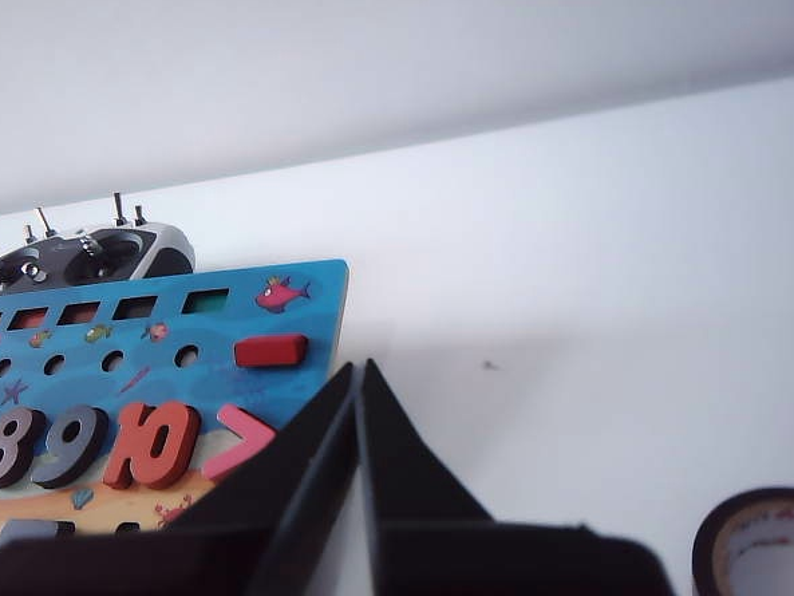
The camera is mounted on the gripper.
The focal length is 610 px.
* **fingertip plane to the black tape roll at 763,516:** 3.5 centimeters
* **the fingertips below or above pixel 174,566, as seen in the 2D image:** above
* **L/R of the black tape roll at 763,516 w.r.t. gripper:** right
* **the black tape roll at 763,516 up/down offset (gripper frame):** down: 7.8 centimeters
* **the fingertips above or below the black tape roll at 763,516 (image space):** above
